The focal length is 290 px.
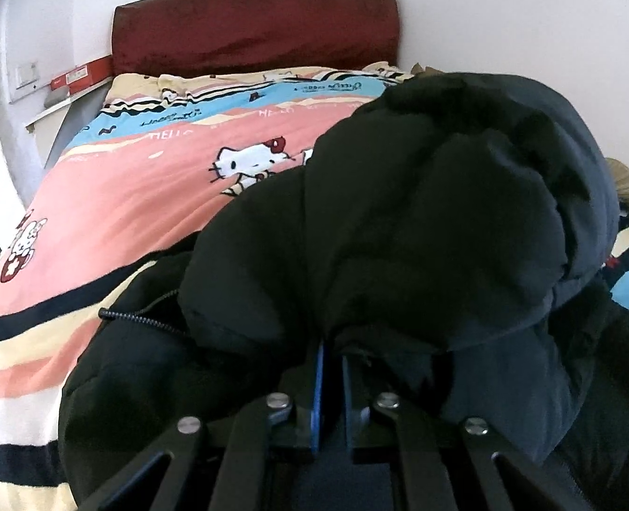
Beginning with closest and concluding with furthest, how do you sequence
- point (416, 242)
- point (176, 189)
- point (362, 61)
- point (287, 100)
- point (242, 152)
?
point (416, 242), point (176, 189), point (242, 152), point (287, 100), point (362, 61)

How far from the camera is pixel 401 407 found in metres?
0.068

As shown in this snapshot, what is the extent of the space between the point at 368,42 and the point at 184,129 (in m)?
1.184

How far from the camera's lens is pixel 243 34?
100.6 cm

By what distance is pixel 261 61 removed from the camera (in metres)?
1.118

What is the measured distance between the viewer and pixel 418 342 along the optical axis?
8.3 cm

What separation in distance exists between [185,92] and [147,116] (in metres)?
0.253

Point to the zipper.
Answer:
[140, 319]

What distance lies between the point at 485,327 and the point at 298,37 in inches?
58.43

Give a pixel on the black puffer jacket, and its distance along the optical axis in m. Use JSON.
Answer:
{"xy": [430, 244], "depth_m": 0.079}

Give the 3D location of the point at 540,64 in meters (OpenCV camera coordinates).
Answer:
(0.785, -0.710, 0.614)

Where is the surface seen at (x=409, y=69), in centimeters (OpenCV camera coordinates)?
(50.9, -105.2, 130.4)

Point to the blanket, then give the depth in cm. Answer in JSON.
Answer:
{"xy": [125, 206], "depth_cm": 34.1}

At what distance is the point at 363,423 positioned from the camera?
66 millimetres

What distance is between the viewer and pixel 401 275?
0.085m

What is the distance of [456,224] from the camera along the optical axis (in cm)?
7.4

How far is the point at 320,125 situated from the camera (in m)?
0.608

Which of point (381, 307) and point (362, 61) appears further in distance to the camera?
point (362, 61)

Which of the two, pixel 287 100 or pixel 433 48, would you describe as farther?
pixel 433 48

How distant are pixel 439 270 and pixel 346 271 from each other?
0.101ft
